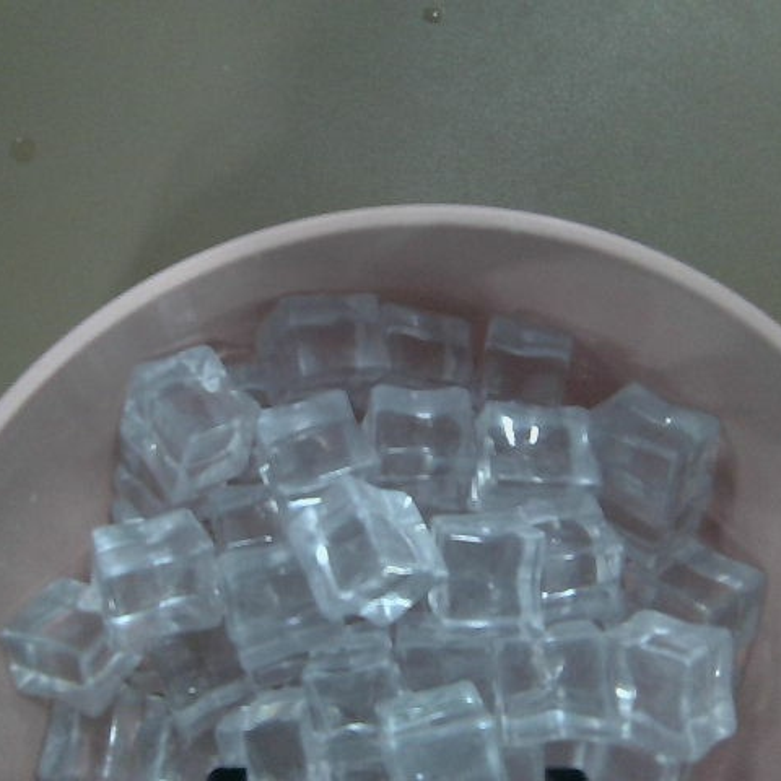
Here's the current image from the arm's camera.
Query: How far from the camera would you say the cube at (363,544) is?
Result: Somewhere near 15.5 cm.
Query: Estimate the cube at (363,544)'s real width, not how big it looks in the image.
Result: 2.8 cm
